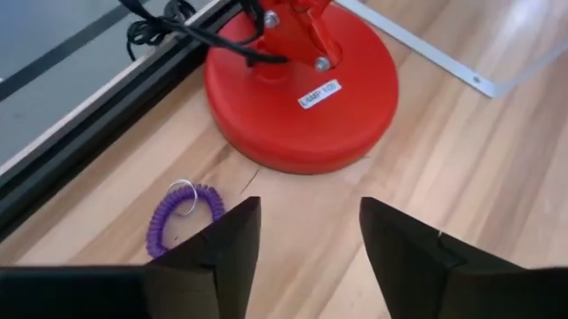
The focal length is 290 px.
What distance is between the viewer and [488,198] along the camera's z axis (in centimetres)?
21.6

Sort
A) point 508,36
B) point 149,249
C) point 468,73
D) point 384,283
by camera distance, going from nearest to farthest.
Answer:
point 384,283 → point 149,249 → point 468,73 → point 508,36

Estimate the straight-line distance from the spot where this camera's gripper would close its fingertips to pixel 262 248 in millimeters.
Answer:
90

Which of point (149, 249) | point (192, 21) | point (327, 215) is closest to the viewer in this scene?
point (149, 249)

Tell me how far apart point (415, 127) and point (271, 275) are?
0.527 ft

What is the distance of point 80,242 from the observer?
0.582ft

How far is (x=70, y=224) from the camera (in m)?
0.180

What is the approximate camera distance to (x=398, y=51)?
0.260m

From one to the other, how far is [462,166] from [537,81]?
129mm

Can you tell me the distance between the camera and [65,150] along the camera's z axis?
18.1 centimetres

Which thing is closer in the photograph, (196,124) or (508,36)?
(196,124)

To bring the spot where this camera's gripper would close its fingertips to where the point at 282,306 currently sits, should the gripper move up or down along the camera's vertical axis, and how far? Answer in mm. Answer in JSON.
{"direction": "down", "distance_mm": 70}

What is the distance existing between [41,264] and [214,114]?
0.139 metres

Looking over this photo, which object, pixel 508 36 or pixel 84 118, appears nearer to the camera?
pixel 84 118

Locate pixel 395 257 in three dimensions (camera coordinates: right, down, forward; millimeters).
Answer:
(30, 26, 79)

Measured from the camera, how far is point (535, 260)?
0.661 feet

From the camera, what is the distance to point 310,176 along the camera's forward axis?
0.682ft

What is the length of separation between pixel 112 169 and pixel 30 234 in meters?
0.059

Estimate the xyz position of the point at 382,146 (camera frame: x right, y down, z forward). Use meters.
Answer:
(0.075, -0.012, 0.223)

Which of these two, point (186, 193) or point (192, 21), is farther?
point (192, 21)

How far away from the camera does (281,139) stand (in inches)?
7.40

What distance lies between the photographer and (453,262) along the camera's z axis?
0.059 m

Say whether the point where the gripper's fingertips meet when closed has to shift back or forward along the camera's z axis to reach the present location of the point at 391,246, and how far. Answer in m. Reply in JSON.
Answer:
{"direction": "back", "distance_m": 0.029}

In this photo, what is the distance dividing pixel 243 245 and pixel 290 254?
114 mm

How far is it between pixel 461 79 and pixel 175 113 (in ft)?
0.805

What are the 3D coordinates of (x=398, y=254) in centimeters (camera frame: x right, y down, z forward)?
(3.0, 2.5, 7.8)

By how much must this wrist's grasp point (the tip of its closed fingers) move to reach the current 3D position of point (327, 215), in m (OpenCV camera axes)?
(0.019, 0.018, 0.090)
